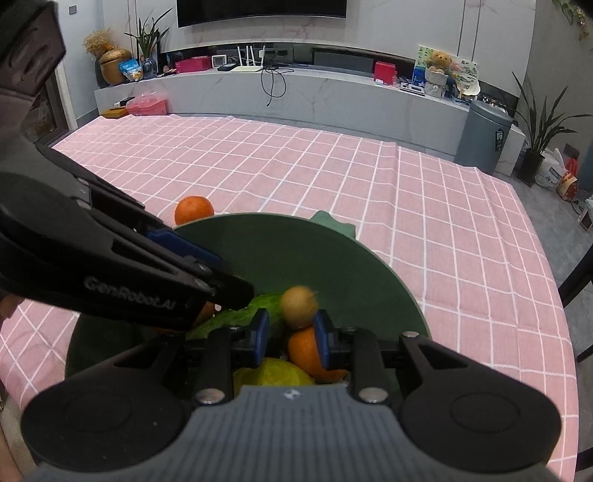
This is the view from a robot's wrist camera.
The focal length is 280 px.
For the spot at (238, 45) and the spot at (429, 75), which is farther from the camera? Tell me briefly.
The spot at (238, 45) is further away.
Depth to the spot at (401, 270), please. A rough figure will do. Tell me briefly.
About 25 cm from the camera.
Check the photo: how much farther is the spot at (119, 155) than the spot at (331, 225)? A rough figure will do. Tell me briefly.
26 cm, approximately.
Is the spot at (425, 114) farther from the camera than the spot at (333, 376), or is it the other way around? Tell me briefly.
My answer is the spot at (425, 114).
